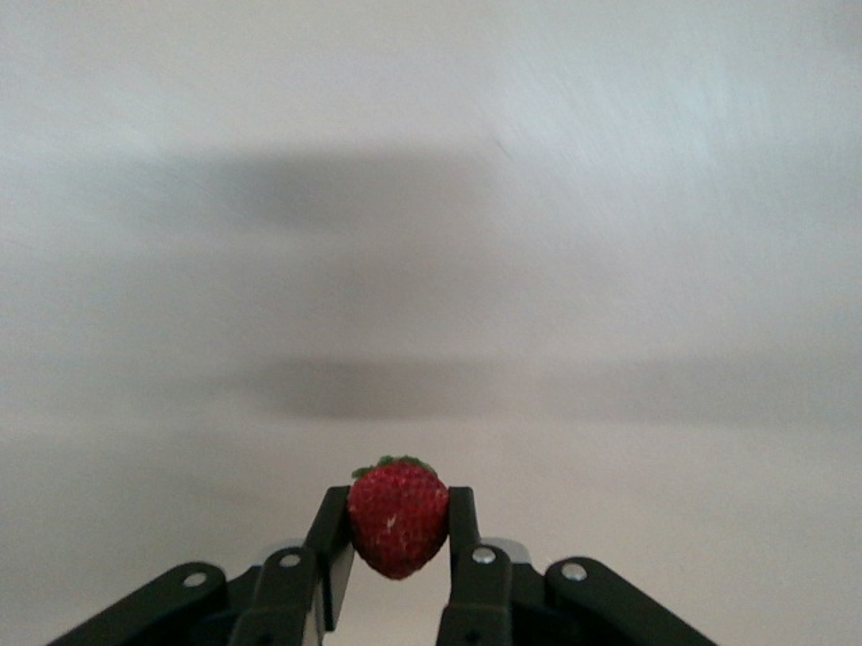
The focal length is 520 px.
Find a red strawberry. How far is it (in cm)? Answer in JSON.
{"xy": [398, 516], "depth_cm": 14.2}
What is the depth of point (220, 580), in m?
0.109
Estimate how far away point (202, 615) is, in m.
0.104
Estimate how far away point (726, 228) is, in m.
0.221
